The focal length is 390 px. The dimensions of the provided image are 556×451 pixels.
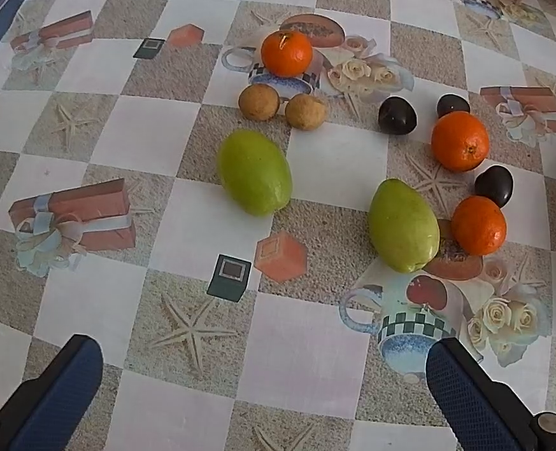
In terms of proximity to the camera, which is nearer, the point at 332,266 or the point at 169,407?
the point at 169,407

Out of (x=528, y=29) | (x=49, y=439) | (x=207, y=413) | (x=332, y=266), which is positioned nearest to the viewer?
(x=49, y=439)

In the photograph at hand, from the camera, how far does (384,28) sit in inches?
11.58

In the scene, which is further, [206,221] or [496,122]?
[496,122]

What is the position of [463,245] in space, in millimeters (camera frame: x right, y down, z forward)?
(111, 12, 216)

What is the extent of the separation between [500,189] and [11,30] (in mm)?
463

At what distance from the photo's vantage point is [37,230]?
0.743ft

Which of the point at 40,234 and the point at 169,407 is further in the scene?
the point at 40,234

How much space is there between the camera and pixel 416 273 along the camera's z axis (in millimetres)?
223

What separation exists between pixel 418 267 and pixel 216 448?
0.15 metres

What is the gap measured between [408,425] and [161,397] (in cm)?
13.8

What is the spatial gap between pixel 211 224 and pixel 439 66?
0.727ft

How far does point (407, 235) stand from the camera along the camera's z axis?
0.648ft

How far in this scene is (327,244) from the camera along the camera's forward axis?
230 millimetres

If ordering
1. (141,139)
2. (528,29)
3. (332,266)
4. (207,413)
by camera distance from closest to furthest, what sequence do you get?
(207,413)
(332,266)
(141,139)
(528,29)

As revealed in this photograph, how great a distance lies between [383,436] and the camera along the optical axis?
0.19 m

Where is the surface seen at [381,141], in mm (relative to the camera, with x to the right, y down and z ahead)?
(70, -57, 256)

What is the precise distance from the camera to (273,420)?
0.19 metres

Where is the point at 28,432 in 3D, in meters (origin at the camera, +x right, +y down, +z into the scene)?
(-0.053, 0.045, 0.063)

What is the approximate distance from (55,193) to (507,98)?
35.5 centimetres

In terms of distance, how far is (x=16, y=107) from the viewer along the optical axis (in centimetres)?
26.4

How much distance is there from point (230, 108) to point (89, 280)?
0.488 feet

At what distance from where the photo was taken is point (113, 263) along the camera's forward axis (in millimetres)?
220
